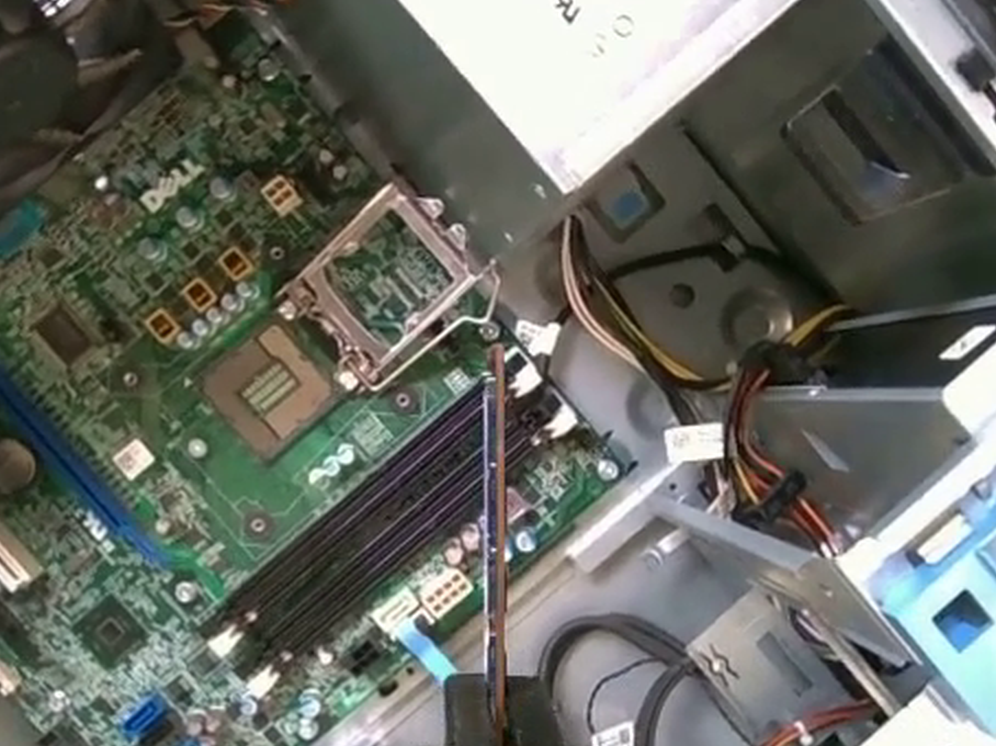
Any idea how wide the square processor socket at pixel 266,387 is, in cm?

Approx. 4.0 cm

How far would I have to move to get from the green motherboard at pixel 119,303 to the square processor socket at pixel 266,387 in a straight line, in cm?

Approx. 6.5 cm

